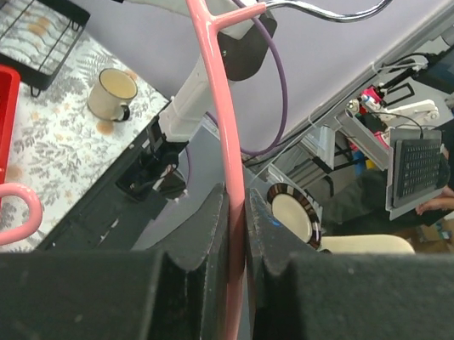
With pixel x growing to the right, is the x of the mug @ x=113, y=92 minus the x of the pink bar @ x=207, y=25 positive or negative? negative
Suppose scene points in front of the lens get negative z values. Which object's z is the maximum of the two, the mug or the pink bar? the pink bar
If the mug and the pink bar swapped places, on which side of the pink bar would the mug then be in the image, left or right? right
